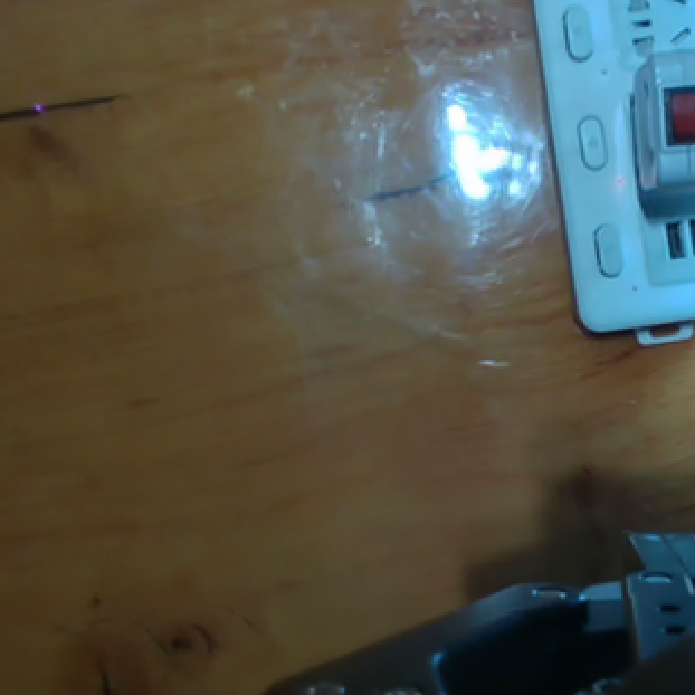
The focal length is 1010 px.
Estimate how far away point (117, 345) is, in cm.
42.7
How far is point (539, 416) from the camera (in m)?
0.425
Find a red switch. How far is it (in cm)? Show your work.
Pixel: (682, 99)
Endpoints: (685, 88), (688, 143)
Apparent size = sqrt((688 - 685)^2 + (143 - 88)^2) = 55 px
Actual size: about 1.8 cm
Depth = focal length * actual size / apparent size = 1010 * 1.8 / 55 = 33.1 cm
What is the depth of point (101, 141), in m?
0.425
